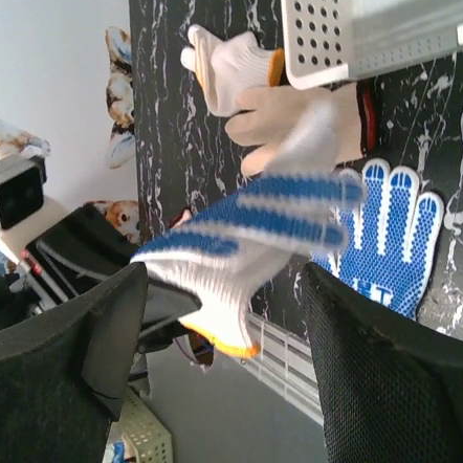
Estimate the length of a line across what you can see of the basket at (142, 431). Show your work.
Physical size ≈ 7.7 cm
Edge pixels: (129, 442), (157, 419)
Apparent size = √((157 - 129)² + (442 - 419)²) = 36 px
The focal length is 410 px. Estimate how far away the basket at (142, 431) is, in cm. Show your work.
Distance = focal length · physical size / apparent size = 410 · 7.7 / 36 = 87.7 cm
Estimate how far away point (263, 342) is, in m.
0.572
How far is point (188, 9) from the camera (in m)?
0.628
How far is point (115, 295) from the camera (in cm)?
10.8
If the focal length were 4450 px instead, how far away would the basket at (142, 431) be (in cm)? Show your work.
Distance = focal length · physical size / apparent size = 4450 · 7.7 / 36 = 951.8 cm
